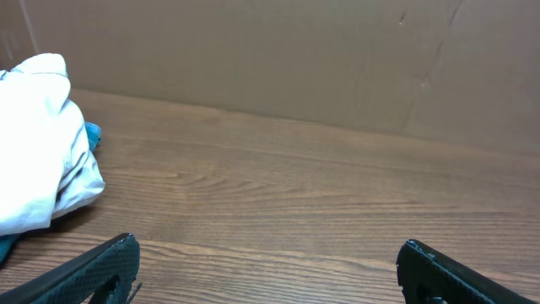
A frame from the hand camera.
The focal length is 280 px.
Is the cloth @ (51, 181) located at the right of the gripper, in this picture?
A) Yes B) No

B) No

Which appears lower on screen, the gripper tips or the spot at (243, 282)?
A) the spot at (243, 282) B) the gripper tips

A) the spot at (243, 282)

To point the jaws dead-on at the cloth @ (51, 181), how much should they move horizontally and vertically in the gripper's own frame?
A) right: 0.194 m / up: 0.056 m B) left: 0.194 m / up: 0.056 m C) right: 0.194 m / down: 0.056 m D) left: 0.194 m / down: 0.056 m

D) left: 0.194 m / down: 0.056 m

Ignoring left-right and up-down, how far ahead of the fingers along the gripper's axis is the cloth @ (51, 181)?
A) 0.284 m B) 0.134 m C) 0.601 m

B) 0.134 m

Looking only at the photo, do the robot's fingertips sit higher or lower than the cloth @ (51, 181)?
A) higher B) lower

B) lower

